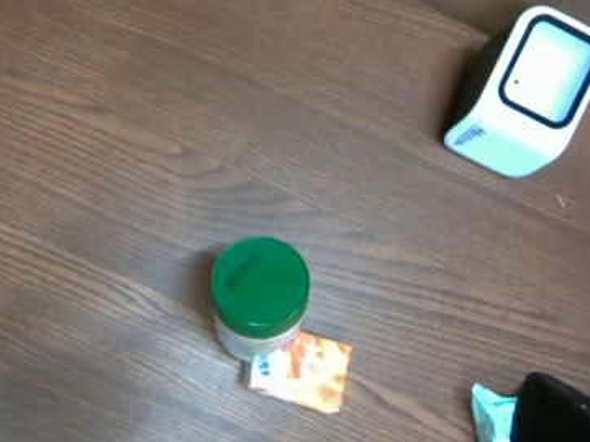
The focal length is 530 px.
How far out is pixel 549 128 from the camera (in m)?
0.49

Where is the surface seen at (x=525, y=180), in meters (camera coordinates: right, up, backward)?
(0.219, 0.039, -0.555)

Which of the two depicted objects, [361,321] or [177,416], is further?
[361,321]

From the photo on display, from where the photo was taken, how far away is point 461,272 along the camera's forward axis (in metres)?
0.51

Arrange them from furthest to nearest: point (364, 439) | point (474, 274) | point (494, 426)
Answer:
point (474, 274) → point (494, 426) → point (364, 439)

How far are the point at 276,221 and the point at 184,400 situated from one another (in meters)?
0.16

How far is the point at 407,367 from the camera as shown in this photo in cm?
47.1

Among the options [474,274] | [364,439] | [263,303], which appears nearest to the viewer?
[263,303]

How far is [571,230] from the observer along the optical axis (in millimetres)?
558

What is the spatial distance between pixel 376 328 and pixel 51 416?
0.27m

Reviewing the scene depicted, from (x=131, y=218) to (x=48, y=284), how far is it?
3.29 inches

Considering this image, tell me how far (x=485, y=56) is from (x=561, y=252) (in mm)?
199

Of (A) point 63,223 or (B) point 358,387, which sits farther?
(B) point 358,387

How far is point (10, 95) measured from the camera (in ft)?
1.35

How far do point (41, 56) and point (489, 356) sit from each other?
469mm

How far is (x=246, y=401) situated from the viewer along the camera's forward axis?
1.378 feet

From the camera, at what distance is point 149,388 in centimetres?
39.8

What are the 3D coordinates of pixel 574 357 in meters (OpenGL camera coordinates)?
(0.249, -0.124, -0.526)

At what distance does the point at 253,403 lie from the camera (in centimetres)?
42.1

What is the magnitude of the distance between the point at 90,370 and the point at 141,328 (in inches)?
1.95

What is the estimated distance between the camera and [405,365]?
0.47 meters

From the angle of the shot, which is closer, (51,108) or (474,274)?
(51,108)

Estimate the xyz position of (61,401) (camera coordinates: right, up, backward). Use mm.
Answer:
(-173, -136, -375)
